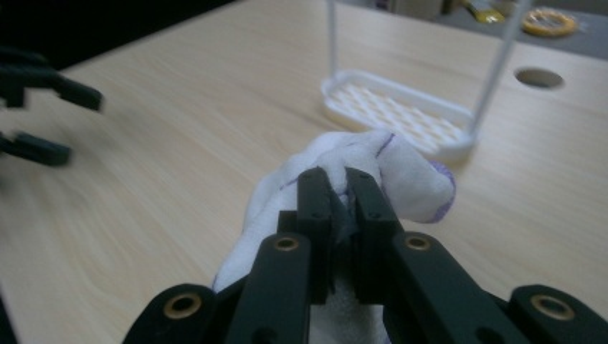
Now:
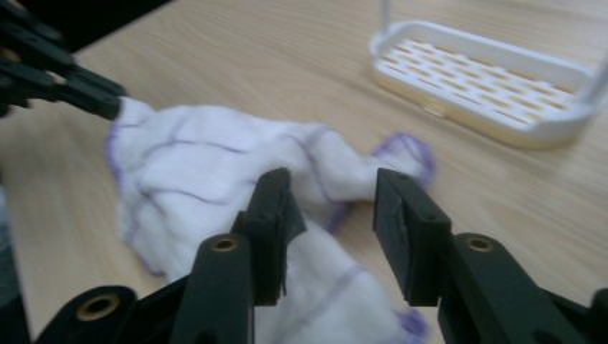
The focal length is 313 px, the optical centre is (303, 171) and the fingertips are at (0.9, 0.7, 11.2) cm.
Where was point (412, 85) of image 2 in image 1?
[355, 119]
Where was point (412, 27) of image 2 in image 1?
[353, 75]
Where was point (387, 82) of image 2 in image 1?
[336, 116]
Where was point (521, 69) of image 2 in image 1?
[429, 110]
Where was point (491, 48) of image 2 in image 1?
[409, 94]
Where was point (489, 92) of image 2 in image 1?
[409, 126]
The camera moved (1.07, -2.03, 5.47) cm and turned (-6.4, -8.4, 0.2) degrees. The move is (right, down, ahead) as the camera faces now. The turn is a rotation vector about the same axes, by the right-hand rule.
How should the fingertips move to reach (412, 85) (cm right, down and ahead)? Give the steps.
In image 1: (355, 119)
Lens distortion: small
Without the rotation = (355, 119) rotated by (6.4, 8.4, -0.2) degrees = (406, 79)
Parallax in x = 406 - 412 = -6 px, too small to triangulate
Depth: about 24.3 cm
Right of the camera = (x - centre x) * depth / focal length = (412 - 303) * 24.3 / 313 = 8.5 cm
Down from the camera = (y - centre y) * depth / focal length = (85 - 171) * 24.3 / 313 = -6.7 cm
Offset = (right, down, depth) - fingertips = (8.5, -6.7, 24.3) - (0.9, 0.7, 11.2) = (7.6, -7.4, 13.1) cm
Is that point where the fingertips would close? no
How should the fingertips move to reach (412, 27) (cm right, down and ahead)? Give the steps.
In image 1: (353, 75)
Lens distortion: small
Without the rotation = (353, 75) rotated by (6.4, 8.4, -0.2) degrees = (404, 31)
Parallax in x = 404 - 412 = -8 px, too small to triangulate
Depth: about 27.6 cm
Right of the camera = (x - centre x) * depth / focal length = (412 - 303) * 27.6 / 313 = 9.6 cm
Down from the camera = (y - centre y) * depth / focal length = (27 - 171) * 27.6 / 313 = -12.7 cm
Offset = (right, down, depth) - fingertips = (9.6, -12.7, 27.6) - (0.9, 0.7, 11.2) = (8.7, -13.4, 16.4) cm
Is that point where the fingertips would close? no
